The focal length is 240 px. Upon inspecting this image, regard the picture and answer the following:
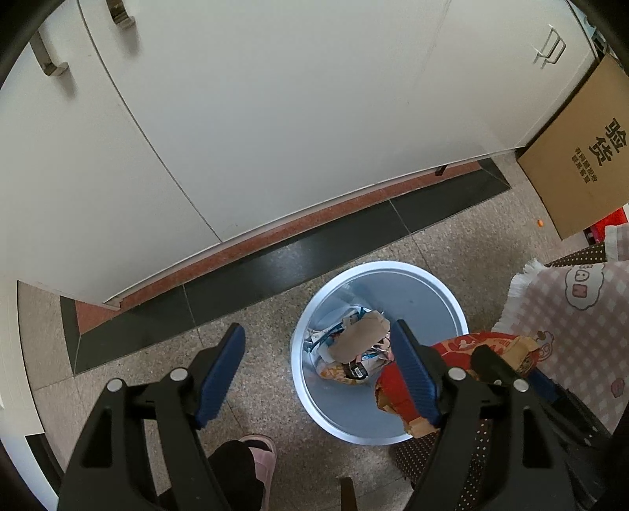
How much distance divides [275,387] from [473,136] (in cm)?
81.3

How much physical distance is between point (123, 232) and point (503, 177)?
3.938 ft

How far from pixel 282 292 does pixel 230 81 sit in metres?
0.45

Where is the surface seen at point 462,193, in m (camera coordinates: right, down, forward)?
(0.485, -0.228, 0.674)

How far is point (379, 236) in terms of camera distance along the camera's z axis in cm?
60.9

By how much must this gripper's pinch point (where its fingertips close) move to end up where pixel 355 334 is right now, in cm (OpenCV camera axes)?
(8.2, 11.3, 34.7)

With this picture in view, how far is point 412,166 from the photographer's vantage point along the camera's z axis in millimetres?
542

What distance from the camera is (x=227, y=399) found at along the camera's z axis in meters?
0.47

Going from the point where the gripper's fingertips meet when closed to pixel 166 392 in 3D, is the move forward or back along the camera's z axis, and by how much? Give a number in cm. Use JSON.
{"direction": "back", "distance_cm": 7.0}

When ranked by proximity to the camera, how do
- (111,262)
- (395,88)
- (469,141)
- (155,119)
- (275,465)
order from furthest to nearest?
(469,141) > (275,465) > (111,262) > (395,88) > (155,119)

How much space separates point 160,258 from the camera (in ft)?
1.39

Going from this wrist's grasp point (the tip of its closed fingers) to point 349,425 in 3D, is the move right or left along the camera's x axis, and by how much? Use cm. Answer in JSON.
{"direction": "right", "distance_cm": 4.4}

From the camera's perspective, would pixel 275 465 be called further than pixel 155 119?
Yes

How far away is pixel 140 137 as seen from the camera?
0.18 meters

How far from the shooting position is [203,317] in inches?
20.65

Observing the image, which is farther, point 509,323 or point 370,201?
point 370,201

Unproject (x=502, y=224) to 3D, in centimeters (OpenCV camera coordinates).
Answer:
(64.8, -13.1, 65.2)

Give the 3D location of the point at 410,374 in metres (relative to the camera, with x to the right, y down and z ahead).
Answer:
(0.038, 0.045, 0.085)

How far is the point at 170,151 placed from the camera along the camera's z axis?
0.23 metres

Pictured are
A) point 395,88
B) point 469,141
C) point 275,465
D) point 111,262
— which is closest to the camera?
point 395,88

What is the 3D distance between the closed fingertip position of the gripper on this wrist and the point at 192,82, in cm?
24.3

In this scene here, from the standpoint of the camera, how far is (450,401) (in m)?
0.06

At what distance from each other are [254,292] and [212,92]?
1.441 ft

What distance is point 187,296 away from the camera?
21.11 inches

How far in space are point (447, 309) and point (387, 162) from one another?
338mm

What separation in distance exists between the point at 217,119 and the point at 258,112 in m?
0.05

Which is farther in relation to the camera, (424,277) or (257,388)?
(257,388)
